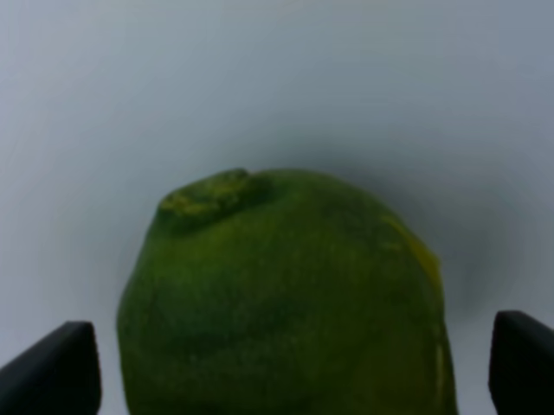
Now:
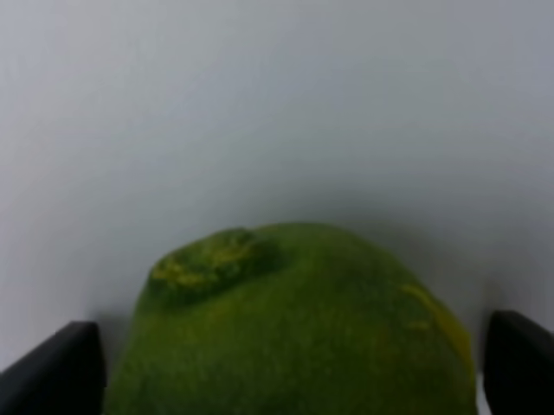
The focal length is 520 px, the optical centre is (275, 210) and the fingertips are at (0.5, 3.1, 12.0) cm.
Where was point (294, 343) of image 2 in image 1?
[285, 257]
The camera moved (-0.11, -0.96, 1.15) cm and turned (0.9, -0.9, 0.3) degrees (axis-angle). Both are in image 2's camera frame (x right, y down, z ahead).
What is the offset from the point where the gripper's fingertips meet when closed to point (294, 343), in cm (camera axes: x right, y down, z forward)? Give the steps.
In image 1: (285, 257)
Lens distortion: small
With the camera's turn undone = (285, 257) rotated by (-0.9, 0.9, -0.3) degrees = (293, 265)
Parallax in y = 265 - 343 = -78 px
Pixels from centre = 265 - 210 = 55 px
Depth = (focal length · move down - pixels from centre · move ahead) / parallax = (520 · (-0.96) - 55 · 1.15) / (-78) = (-499.2 - 63.25) / (-78) = -562.45 / (-78) = 7.2 cm
Right of the camera = (x - centre x) · depth / focal length = (294 - 275) · 7.2 / 520 = 0.3 cm
Down from the camera = (y - centre y) · depth / focal length = (343 - 210) · 7.2 / 520 = 1.8 cm
From the fingertips = (right, down, depth) - fingertips = (0.3, 1.8, 7.2) - (0.5, 3.1, 12.0) = (-0.2, -1.3, -4.8) cm
Between the fingers? no
